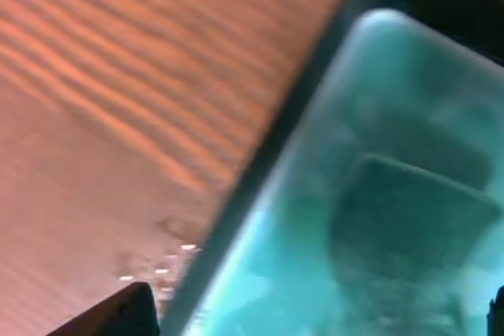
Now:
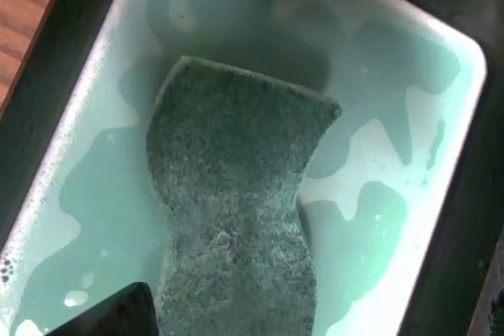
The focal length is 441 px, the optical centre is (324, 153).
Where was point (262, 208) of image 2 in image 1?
[422, 299]
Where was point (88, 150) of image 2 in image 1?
[277, 224]
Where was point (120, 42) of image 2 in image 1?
[313, 136]
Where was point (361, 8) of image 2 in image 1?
out of view
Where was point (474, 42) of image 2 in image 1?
out of view
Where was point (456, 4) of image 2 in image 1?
out of view
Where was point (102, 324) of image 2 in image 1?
on the gripper
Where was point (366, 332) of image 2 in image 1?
out of view
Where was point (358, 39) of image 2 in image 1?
out of view
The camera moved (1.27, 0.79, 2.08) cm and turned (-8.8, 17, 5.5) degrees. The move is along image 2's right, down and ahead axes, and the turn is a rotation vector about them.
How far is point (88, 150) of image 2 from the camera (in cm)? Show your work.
Same point in image 1: (277, 224)
Lens distortion: small
Without the rotation = (277, 224) rotated by (8.8, -17, -5.5) degrees = (142, 169)
Disparity in x = 142 − 88 = 54 px
Pixels from centre = 142 − 324 = -182 px
Depth = (focal length × move right − pixels from centre × move ahead) / disparity = (441 × 1.27 − (-182) × 2.08) / 54 = (560.07 − (-378.56)) / 54 = 938.63 / 54 = 17.4 cm
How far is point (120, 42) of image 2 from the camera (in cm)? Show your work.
Same point in image 1: (313, 136)
Lens distortion: small
Without the rotation = (313, 136) rotated by (8.8, -17, -5.5) degrees = (170, 72)
Disparity in x = 170 − 120 = 50 px
Pixels from centre = 170 − 324 = -154 px
Depth = (focal length × move right − pixels from centre × move ahead) / disparity = (441 × 1.27 − (-154) × 2.08) / 50 = (560.07 − (-320.32)) / 50 = 880.39 / 50 = 17.6 cm
